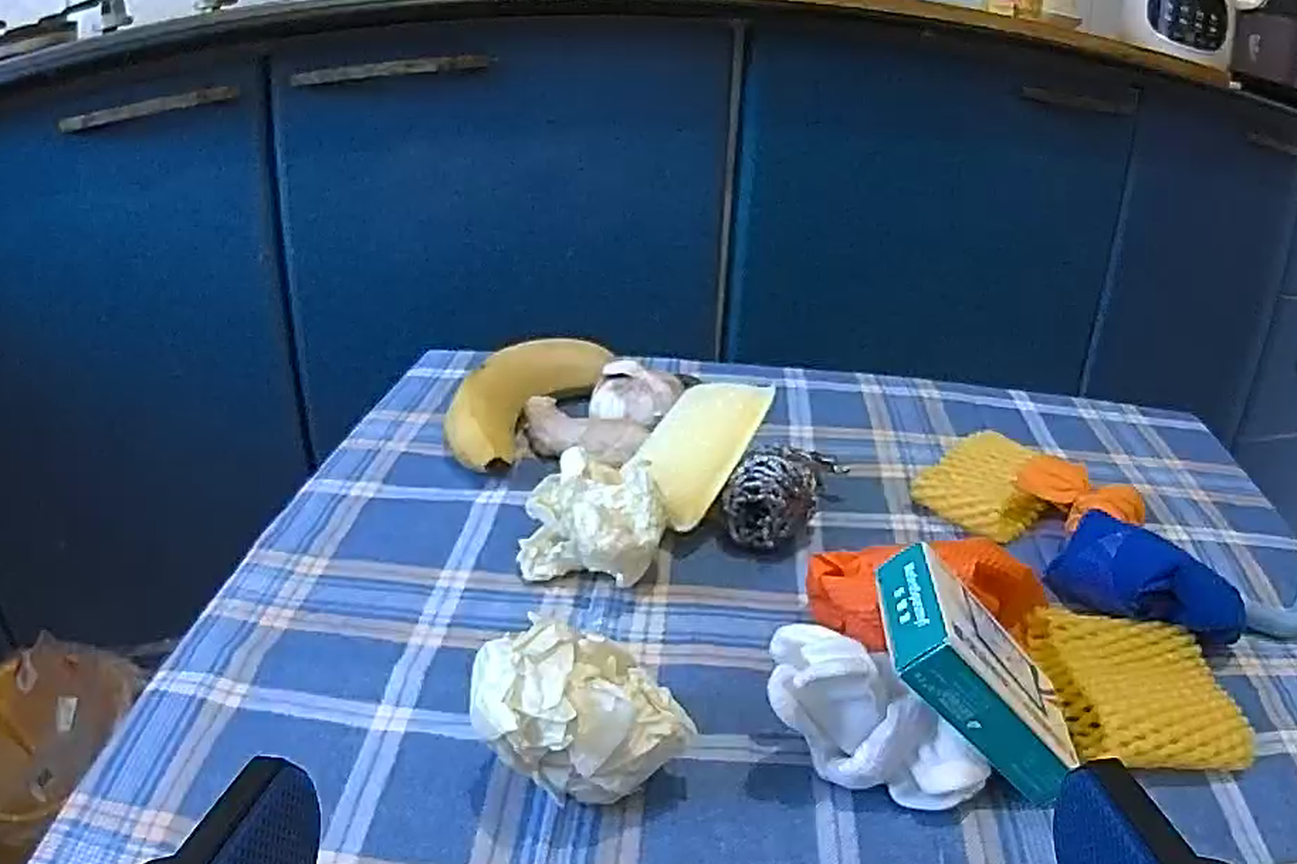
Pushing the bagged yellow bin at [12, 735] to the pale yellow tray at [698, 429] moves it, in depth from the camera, closer
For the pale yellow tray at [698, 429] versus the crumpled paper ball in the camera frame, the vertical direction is up.
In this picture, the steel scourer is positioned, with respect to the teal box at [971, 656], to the left.
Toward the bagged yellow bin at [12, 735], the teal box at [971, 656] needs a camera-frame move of 74.1 centimetres to the left, 17.6 centimetres down and 39.8 centimetres forward.
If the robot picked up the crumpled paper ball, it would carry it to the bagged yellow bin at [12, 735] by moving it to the left in the frame.
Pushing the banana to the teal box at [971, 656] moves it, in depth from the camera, closer
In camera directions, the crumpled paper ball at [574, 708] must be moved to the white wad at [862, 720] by 8.4 centimetres to the right, 1.2 centimetres down and 3.4 centimetres forward.
